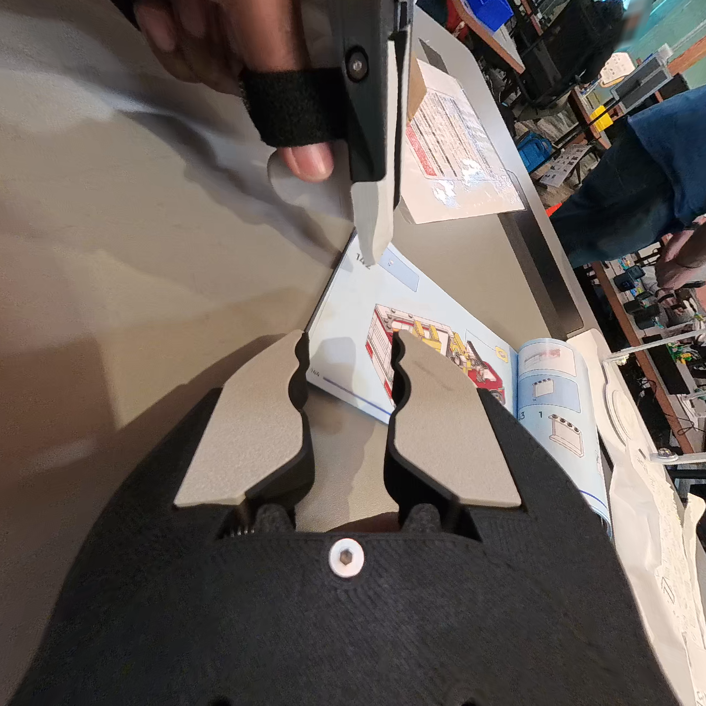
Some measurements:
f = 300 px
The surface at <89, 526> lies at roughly 0.095 meters from the camera.
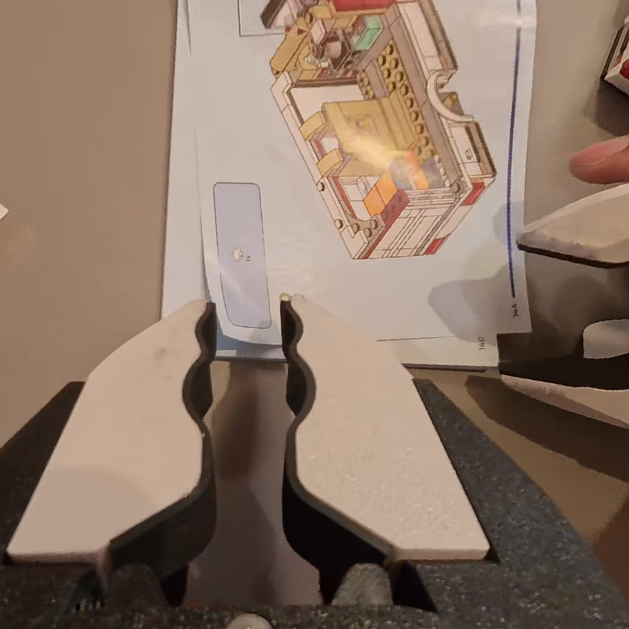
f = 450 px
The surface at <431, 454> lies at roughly 0.080 meters from the camera.
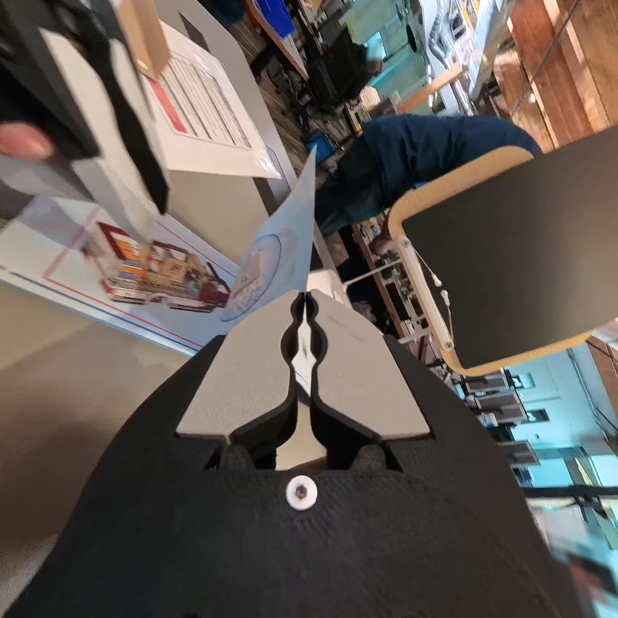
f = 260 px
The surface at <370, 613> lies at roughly 0.037 meters from the camera.
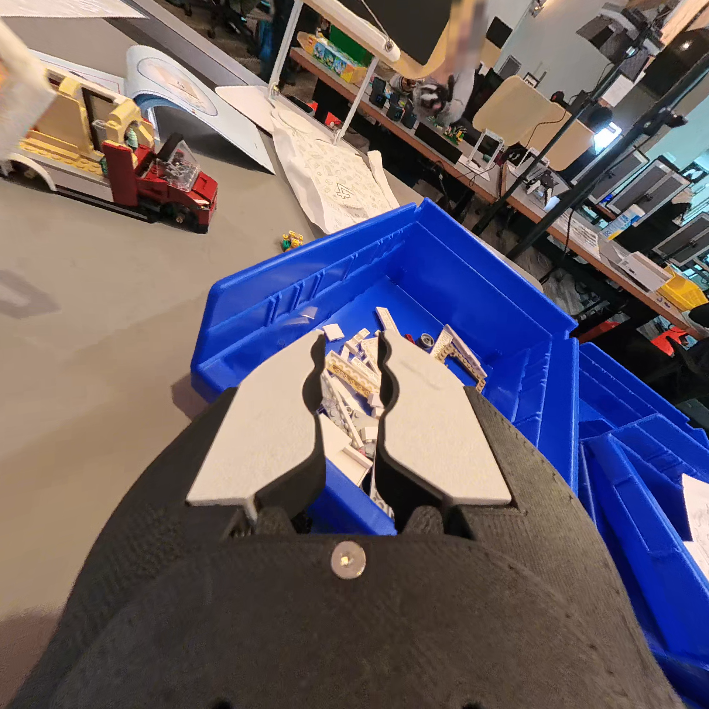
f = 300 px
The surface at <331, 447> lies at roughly 0.212 meters from the camera.
